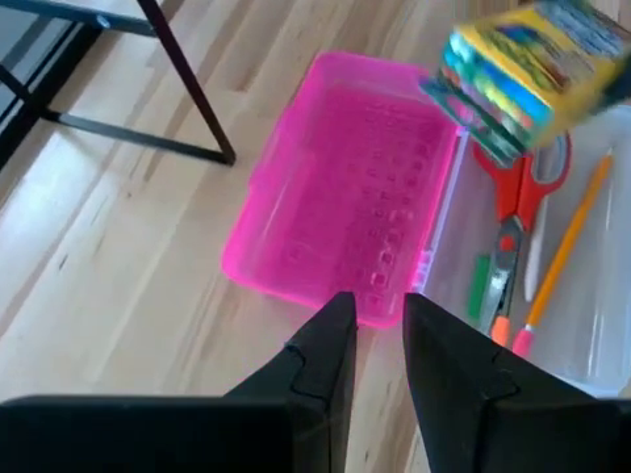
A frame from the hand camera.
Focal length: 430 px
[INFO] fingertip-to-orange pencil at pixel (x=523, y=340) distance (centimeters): 21.2
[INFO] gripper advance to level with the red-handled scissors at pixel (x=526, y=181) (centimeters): 21.8
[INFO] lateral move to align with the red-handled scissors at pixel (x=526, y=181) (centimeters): right by 12.3
